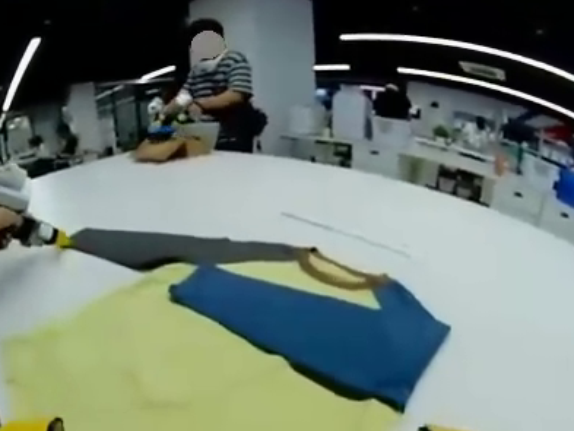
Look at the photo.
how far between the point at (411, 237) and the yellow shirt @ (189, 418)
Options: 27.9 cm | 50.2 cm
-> 50.2 cm
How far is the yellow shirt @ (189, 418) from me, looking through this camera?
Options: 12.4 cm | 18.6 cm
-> 18.6 cm
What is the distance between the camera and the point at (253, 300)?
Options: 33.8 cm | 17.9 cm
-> 33.8 cm
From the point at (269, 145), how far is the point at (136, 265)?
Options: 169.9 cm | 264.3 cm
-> 264.3 cm
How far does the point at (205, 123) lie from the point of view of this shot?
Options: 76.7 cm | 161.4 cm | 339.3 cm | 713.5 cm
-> 161.4 cm
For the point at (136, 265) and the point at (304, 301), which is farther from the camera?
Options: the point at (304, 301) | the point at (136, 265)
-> the point at (136, 265)
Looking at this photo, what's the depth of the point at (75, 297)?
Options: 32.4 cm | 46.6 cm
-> 32.4 cm
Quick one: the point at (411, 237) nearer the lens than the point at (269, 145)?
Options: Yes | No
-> Yes
